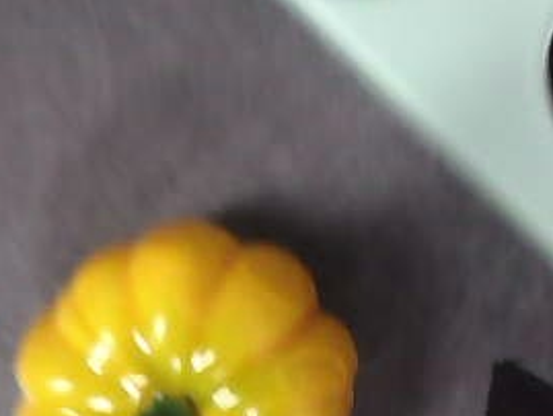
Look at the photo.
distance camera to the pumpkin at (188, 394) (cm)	21.5
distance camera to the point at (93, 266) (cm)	22.8
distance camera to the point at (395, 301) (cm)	25.7
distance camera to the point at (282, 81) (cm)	25.9
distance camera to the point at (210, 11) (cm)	26.1
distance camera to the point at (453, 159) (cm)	21.0
